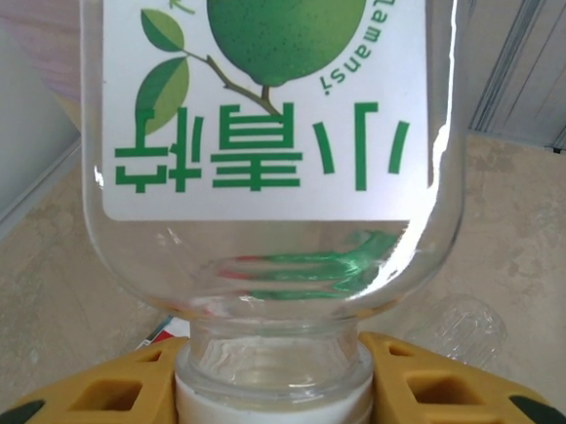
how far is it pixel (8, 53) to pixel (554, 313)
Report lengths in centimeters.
That's roughly 73.0 centimeters.
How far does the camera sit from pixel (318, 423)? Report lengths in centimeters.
6.1 centimeters or so.
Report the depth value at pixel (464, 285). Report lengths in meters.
0.402 meters.
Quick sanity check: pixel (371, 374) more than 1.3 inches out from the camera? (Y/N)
Y
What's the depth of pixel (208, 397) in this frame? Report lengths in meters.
I'd say 0.062 meters.
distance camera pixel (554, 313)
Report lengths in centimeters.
That's 37.9 centimeters.
